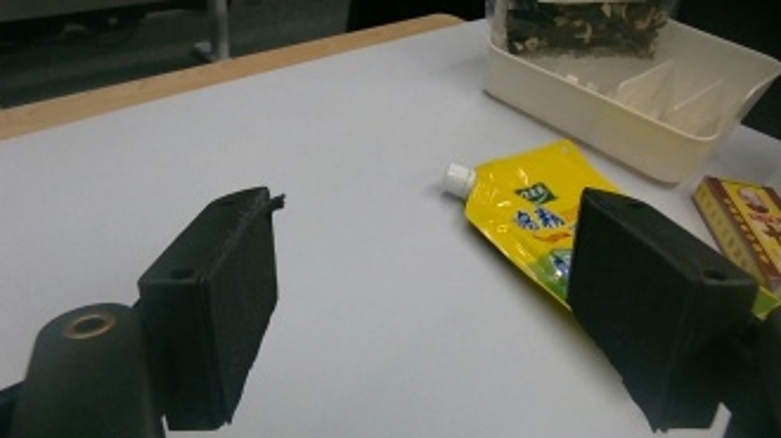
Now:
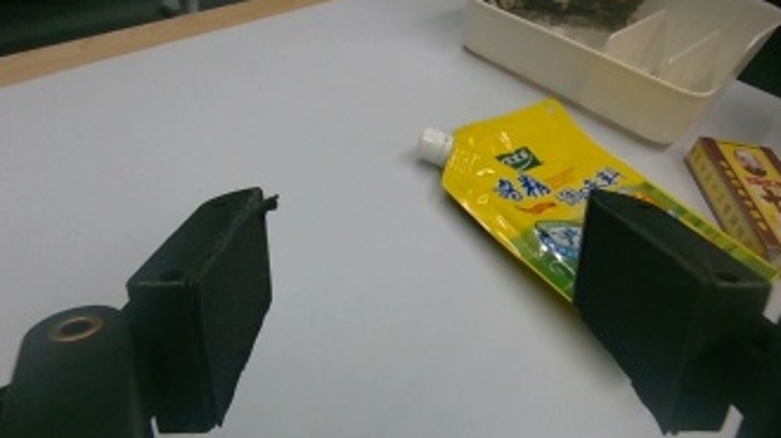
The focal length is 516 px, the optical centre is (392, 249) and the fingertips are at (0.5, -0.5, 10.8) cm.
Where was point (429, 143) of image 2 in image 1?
[453, 177]
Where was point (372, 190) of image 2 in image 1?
[400, 218]
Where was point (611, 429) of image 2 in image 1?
out of view
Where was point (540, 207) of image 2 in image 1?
[555, 236]
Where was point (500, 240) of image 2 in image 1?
[518, 265]
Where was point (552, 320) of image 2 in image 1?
[566, 339]
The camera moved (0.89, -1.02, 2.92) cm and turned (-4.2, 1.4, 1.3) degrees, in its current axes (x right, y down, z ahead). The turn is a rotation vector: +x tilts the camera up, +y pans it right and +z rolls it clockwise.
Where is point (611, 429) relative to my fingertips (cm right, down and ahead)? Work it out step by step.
In image 1: out of view, so can't triangulate
Estimated depth ≈ 23.5 cm
Right of the camera ≈ 10.1 cm
Down from the camera ≈ 8.3 cm
Offset = (right, down, depth) − fingertips = (10.1, 8.3, 23.5) − (0.5, -0.5, 10.8) = (9.6, 8.8, 12.7) cm
Between the fingers? no
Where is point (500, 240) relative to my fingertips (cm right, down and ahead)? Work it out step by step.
In image 1: (518, 265)
Lens distortion: small
Without the rotation = (518, 265) rotated by (4.2, -1.4, -1.3) degrees = (505, 224)
Disparity in y = 224 − 240 = -16 px
Pixels from centre = 224 − 249 = -25 px
Depth = (focal length × move down − pixels from centre × move ahead) ÷ disparity = (516 × (-1.02) − (-25) × 2.92) ÷ (-16) = (-526.32 − (-73)) ÷ (-16) = -453.32 ÷ (-16) = 28.3 cm
Right of the camera = (x − centre x) × depth ÷ focal length = (500 − 392) × 28.3 ÷ 516 = 5.9 cm
Down from the camera = (y − centre y) × depth ÷ focal length = (240 − 249) × 28.3 ÷ 516 = -0.5 cm
Offset = (right, down, depth) − fingertips = (5.9, -0.5, 28.3) − (0.5, -0.5, 10.8) = (5.4, 0.0, 17.5) cm
Between the fingers? no
